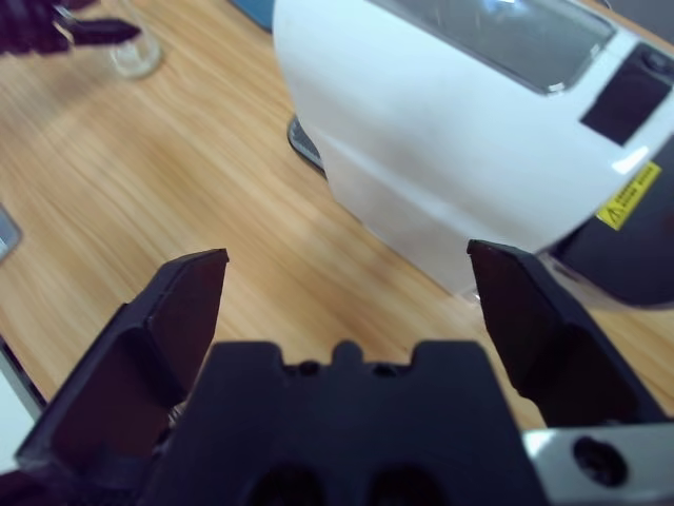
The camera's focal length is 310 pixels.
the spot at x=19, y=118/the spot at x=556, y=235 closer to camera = the spot at x=556, y=235
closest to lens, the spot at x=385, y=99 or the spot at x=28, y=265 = the spot at x=385, y=99
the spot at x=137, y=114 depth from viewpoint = 41 cm
